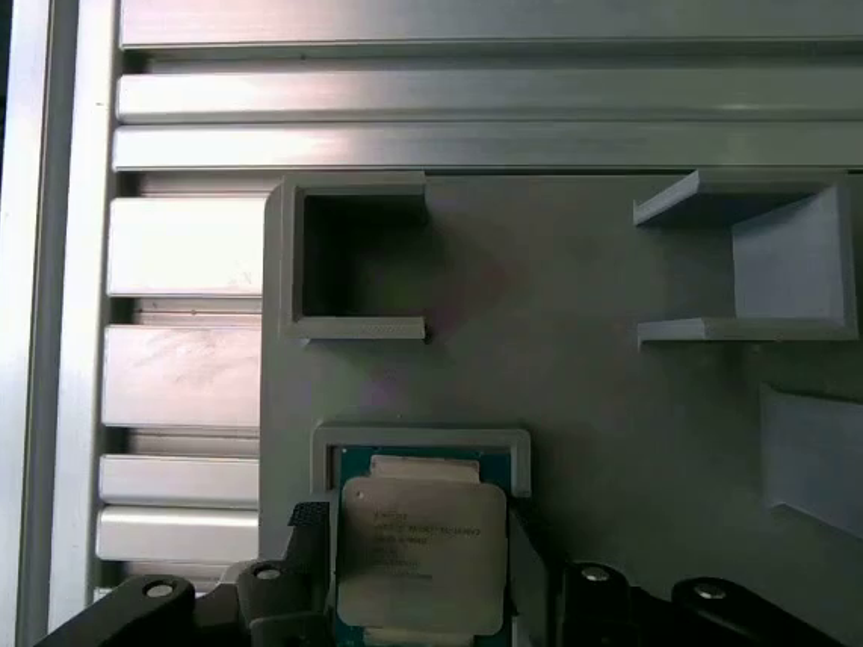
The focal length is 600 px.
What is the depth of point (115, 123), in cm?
19.2
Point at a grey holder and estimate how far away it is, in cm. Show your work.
Pixel: (788, 222)
Edges: (744, 172), (746, 340)
Size in pixels = sqrt((746 - 744)^2 + (340 - 172)^2) = 168 px
True size: about 3.8 cm
Depth = focal length * true size / size in pixels = 600 * 3.8 / 168 = 13.6 cm
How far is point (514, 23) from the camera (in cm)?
18.4
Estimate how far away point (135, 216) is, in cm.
18.8
